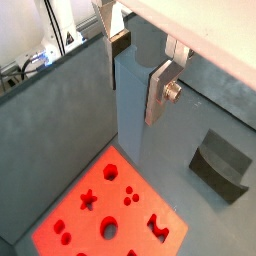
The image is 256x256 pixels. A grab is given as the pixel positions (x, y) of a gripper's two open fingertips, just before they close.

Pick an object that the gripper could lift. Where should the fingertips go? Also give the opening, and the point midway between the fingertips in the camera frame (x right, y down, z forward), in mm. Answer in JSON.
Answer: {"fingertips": [[219, 197], [224, 172]], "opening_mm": 58, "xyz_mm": [239, 102, 382]}

